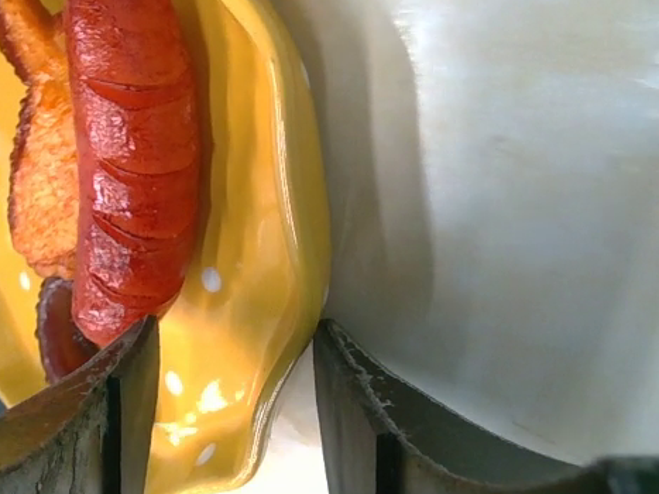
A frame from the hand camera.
Suppose I mirror this picture across its horizontal axis. Would the scored red sausage then appear on the right or left?
left

Would a small pan to the left move the scored red sausage closer to the edge of the picture?
no

